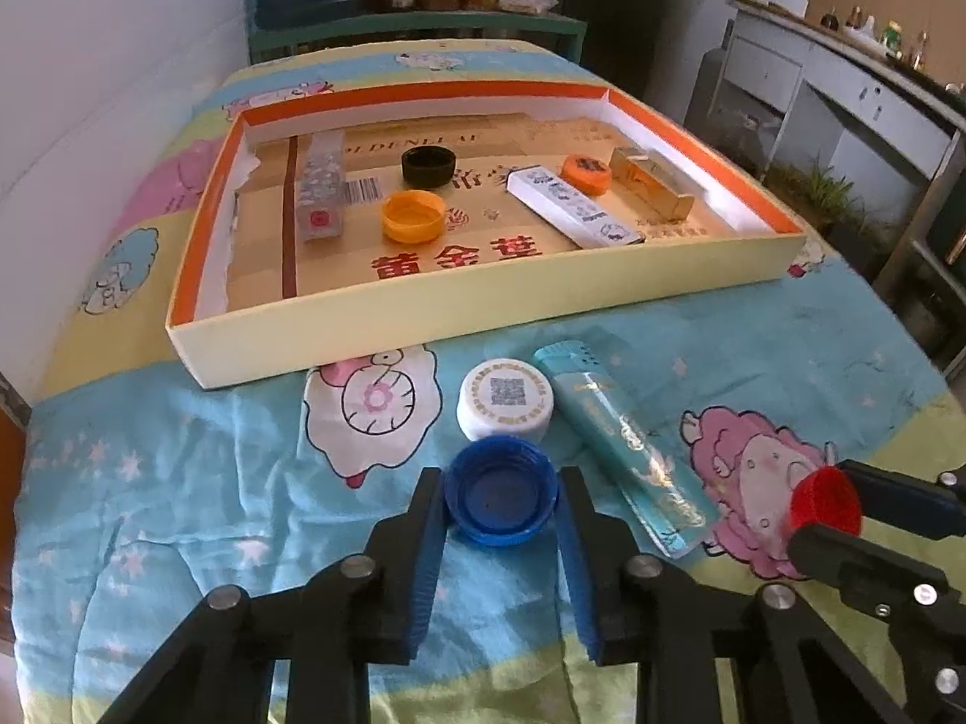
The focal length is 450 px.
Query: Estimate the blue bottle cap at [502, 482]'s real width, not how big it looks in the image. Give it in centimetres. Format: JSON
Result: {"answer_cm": 3.0}
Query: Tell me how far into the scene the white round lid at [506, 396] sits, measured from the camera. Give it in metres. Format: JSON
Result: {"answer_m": 0.139}
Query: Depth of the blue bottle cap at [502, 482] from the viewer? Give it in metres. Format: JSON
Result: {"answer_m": 0.122}
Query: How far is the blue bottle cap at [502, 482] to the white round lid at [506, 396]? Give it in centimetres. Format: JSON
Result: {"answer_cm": 2.9}
